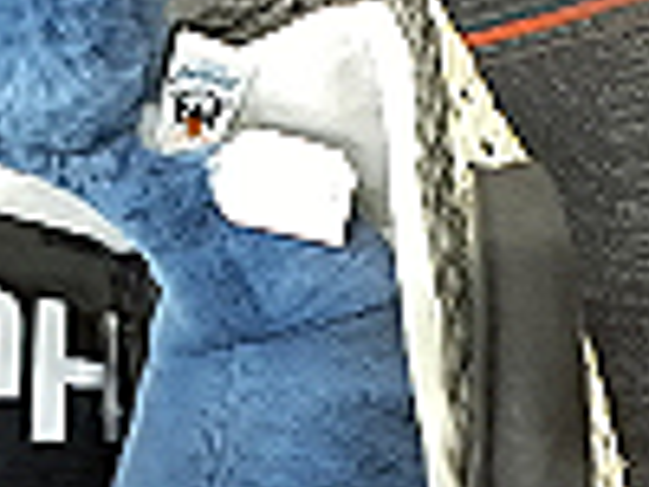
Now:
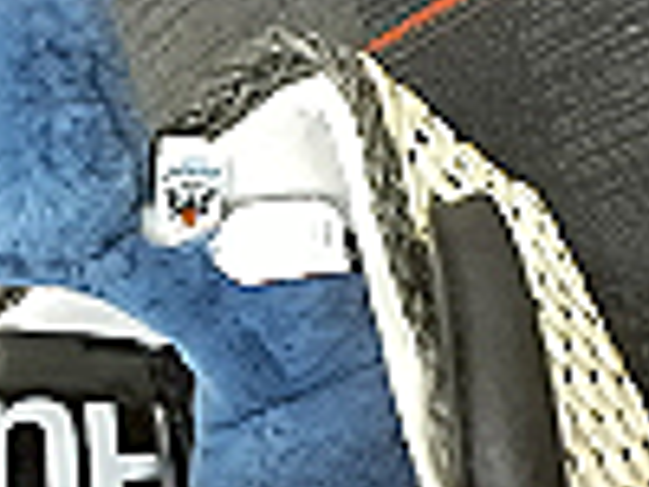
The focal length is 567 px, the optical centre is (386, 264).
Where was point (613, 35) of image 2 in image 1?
out of view
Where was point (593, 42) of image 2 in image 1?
out of view
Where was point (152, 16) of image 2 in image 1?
out of view
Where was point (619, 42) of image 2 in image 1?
out of view
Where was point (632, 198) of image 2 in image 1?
out of view
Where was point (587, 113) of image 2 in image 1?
out of view
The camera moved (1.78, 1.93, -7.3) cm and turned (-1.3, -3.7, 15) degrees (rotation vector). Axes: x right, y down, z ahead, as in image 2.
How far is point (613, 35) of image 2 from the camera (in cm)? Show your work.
In image 1: out of view, so can't triangulate
Depth ~ 32.6 cm
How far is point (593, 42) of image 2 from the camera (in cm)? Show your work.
In image 1: out of view, so can't triangulate
Depth ~ 33.2 cm
